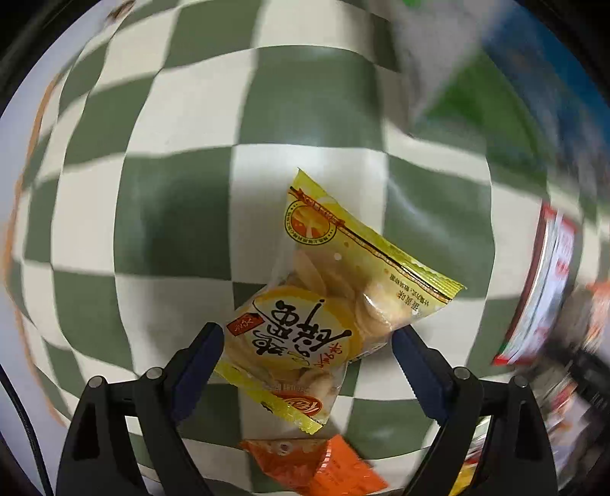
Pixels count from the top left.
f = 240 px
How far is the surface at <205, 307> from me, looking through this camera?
About 10.2cm.
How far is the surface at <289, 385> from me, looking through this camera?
About 9.3cm.
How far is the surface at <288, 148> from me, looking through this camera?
About 9.3cm.
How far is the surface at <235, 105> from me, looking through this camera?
About 9.1cm.
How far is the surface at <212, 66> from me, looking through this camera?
About 8.9cm.
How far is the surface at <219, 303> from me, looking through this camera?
About 10.2cm.
